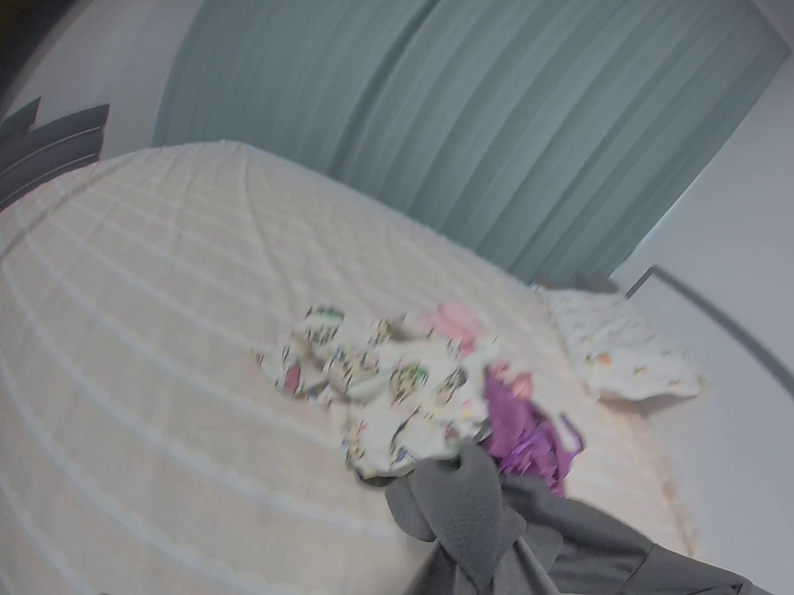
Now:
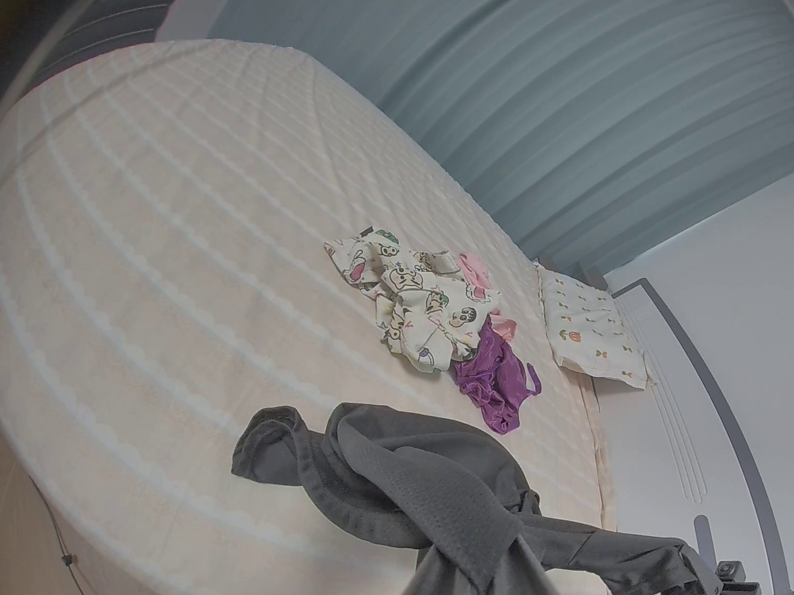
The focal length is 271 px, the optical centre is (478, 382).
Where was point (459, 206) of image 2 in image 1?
[433, 251]
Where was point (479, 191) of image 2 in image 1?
[453, 230]
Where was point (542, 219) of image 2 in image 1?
[526, 239]
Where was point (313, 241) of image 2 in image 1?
[237, 351]
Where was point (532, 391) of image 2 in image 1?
[574, 450]
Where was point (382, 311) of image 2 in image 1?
[339, 423]
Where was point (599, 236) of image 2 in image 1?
[591, 237]
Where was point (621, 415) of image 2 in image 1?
[681, 432]
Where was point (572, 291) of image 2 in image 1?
[583, 305]
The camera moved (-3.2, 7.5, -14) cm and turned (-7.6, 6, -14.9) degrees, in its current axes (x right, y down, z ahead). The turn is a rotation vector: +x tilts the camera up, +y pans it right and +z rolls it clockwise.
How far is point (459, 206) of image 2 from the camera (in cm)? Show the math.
Match in image 1: (433, 251)
Lens distortion: too large to triangulate
Estimated depth ~ 90.1 cm
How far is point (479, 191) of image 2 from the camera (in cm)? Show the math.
Match in image 1: (453, 230)
Lens distortion: too large to triangulate
Estimated depth ~ 132.0 cm
